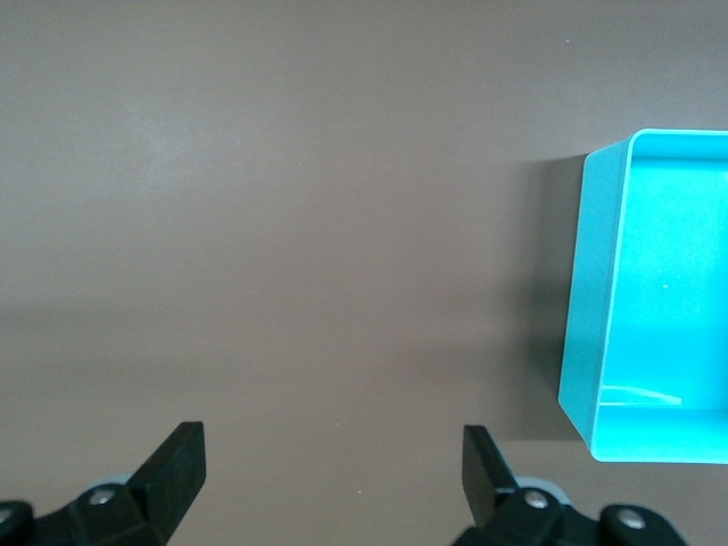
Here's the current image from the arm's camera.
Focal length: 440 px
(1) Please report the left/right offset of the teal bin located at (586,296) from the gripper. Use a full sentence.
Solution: The lateral shift required before the jaws line up with the teal bin located at (586,296) is 24.9 cm right.
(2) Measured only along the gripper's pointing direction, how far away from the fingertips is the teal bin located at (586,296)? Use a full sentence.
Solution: The approach depth from the fingertips to the teal bin located at (586,296) is about 30.6 cm.
